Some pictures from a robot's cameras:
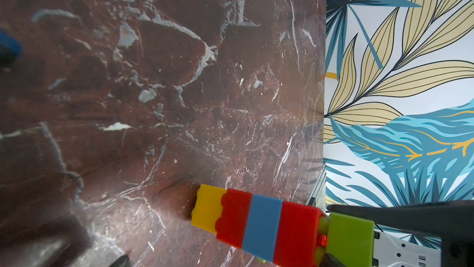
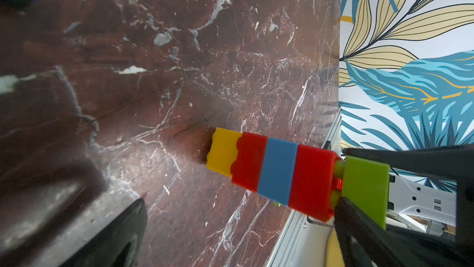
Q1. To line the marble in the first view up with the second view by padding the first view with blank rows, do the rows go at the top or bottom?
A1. Bottom

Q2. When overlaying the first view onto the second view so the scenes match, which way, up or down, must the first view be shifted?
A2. Up

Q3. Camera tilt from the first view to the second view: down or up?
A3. Down

